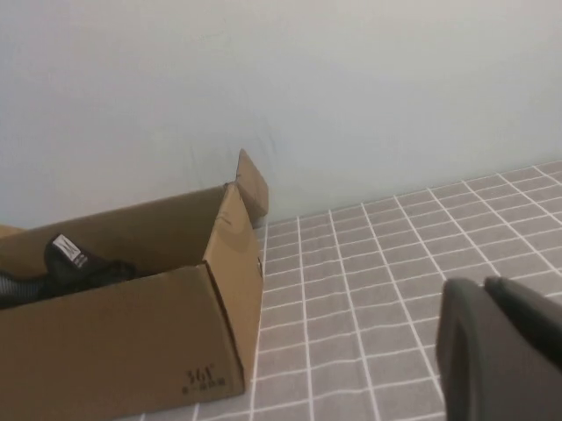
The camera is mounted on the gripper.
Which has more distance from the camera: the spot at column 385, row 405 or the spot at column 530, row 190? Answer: the spot at column 530, row 190
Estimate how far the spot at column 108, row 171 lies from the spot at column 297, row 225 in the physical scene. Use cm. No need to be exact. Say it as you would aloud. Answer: twenty-nine centimetres
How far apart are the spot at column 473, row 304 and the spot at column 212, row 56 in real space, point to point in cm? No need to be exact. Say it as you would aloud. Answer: sixty-six centimetres
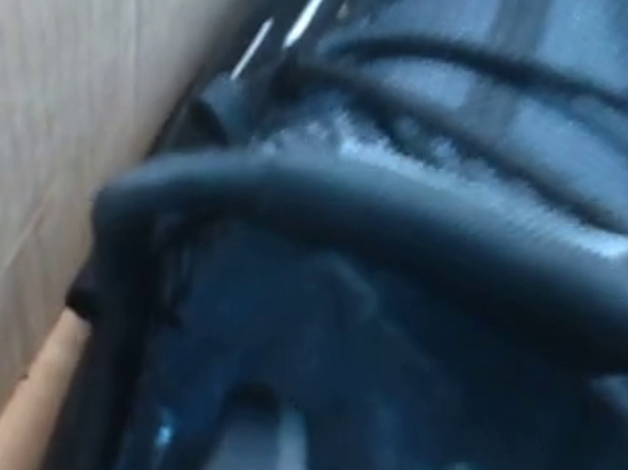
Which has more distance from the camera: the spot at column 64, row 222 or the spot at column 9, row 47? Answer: the spot at column 64, row 222
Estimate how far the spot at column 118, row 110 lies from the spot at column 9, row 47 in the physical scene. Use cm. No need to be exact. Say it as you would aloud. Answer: six centimetres
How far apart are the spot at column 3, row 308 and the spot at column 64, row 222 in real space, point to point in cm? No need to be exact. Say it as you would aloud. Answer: two centimetres
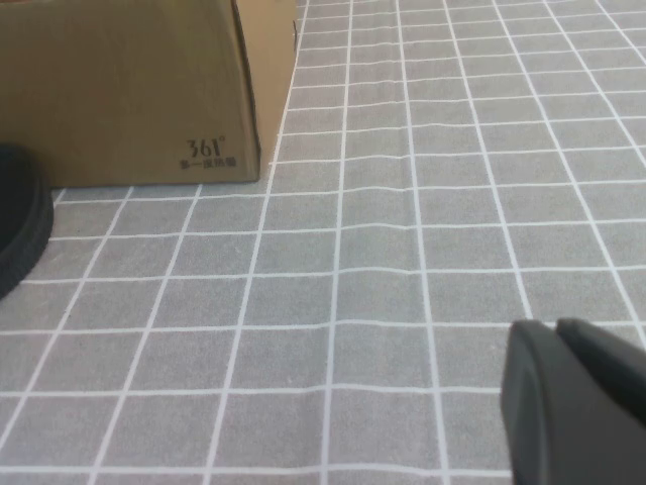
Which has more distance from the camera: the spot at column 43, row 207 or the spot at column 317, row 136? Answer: the spot at column 317, row 136
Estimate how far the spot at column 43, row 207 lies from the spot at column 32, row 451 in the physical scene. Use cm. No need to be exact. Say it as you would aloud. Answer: seventeen centimetres
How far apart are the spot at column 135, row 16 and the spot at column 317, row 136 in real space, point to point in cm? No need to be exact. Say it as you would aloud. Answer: sixteen centimetres
